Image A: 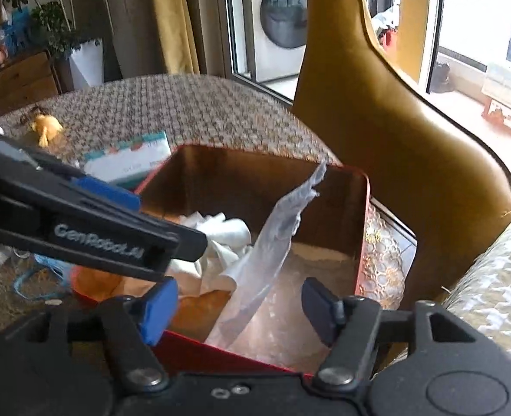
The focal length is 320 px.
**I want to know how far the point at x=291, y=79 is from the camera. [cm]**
Approximately 194.5 cm.

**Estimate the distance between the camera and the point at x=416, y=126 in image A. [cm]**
Approximately 54.9 cm.

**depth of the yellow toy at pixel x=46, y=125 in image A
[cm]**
Approximately 46.8 cm.

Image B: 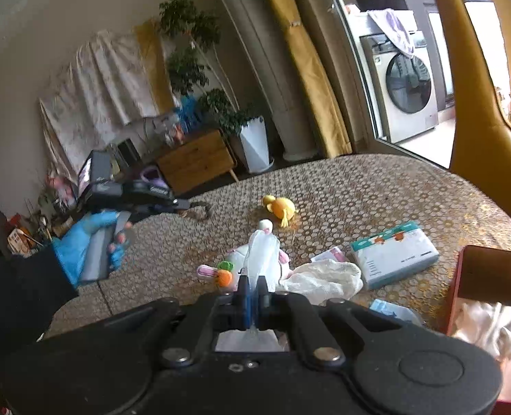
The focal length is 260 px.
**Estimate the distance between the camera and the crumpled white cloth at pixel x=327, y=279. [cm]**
Approximately 30.8 cm.

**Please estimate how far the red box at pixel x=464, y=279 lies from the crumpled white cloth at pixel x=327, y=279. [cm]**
Approximately 19.0 cm.

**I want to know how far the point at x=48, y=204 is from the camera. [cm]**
Approximately 187.2 cm.

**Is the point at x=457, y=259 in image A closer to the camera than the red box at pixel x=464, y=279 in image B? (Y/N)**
N.

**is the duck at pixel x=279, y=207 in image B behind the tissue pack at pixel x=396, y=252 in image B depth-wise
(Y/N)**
Y.

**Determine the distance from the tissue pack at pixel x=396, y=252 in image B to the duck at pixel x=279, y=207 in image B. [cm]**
Approximately 25.9 cm.

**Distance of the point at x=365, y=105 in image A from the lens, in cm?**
Approximately 63.0 cm.

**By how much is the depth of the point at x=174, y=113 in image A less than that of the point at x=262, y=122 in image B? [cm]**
134.3 cm.

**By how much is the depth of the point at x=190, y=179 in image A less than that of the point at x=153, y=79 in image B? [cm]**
134.5 cm.

